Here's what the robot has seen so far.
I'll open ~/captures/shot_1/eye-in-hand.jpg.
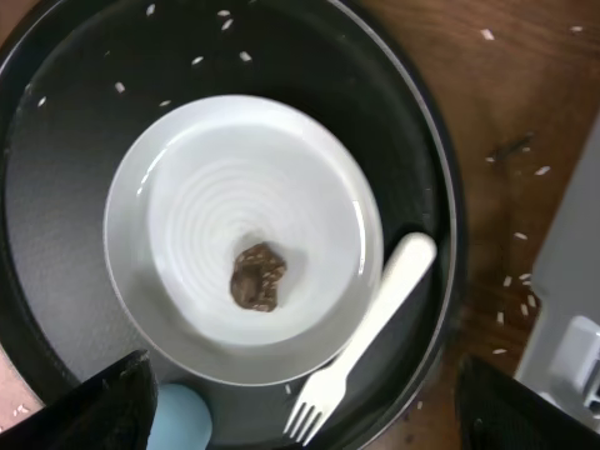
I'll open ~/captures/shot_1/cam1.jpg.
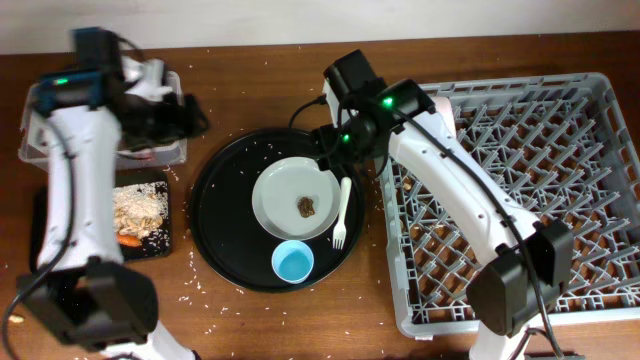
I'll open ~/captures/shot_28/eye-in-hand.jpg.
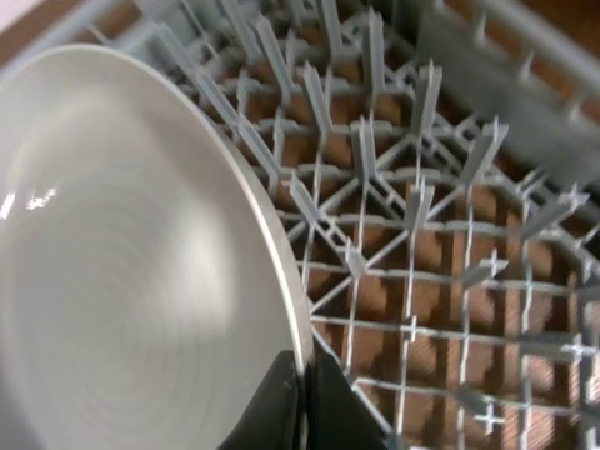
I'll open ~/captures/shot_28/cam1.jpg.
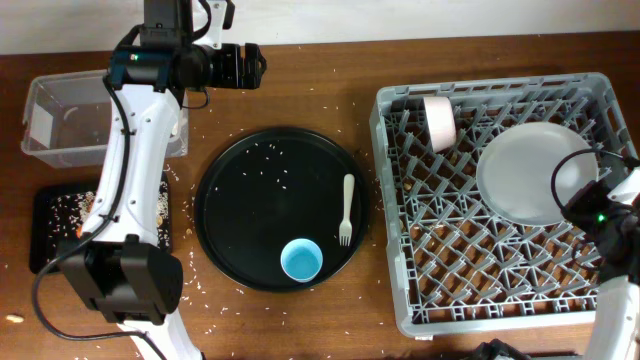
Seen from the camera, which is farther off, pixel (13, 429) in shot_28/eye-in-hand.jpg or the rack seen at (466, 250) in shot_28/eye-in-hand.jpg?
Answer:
Probably the rack seen at (466, 250) in shot_28/eye-in-hand.jpg.
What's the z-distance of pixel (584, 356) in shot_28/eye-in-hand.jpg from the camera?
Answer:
That's 0.255 m.
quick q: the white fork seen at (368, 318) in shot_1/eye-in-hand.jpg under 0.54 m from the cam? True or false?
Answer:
True
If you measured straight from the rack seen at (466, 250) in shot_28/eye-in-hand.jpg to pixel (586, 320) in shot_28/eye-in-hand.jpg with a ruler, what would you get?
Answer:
Just about 0.084 m.
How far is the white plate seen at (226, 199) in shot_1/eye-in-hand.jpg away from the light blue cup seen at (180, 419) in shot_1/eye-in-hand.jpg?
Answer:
0.149 m
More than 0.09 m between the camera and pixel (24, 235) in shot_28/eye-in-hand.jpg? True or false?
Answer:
True
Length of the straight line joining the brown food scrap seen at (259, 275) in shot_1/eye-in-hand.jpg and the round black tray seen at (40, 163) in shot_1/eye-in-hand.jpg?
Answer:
Somewhere around 0.194 m.
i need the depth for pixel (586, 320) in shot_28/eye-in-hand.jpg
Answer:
The camera is 0.260 m from pixel (586, 320) in shot_28/eye-in-hand.jpg.
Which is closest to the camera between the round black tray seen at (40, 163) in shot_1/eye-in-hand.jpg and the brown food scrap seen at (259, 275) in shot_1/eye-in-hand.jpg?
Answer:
That would be the brown food scrap.
